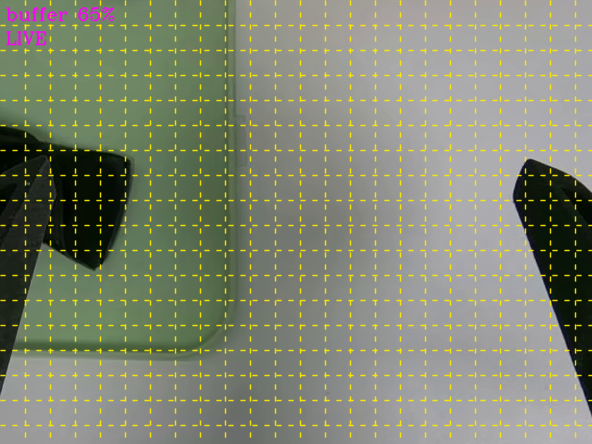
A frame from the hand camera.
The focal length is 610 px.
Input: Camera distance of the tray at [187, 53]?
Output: 373 mm.
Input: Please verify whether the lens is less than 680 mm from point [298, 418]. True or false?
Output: True.
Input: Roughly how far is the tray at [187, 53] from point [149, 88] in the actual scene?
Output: 33 mm.
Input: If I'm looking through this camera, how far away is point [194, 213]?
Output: 356 mm.
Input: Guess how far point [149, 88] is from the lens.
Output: 374 mm.
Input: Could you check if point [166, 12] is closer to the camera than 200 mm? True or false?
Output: False.
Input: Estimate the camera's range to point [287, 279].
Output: 340 mm.
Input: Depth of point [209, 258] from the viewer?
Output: 350 mm.
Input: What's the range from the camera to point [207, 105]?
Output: 364 mm.
